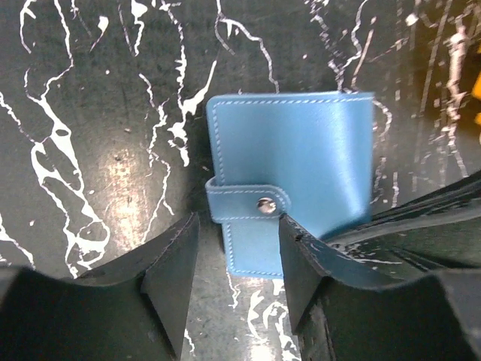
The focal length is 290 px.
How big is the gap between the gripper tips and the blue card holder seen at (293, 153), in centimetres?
4.4cm
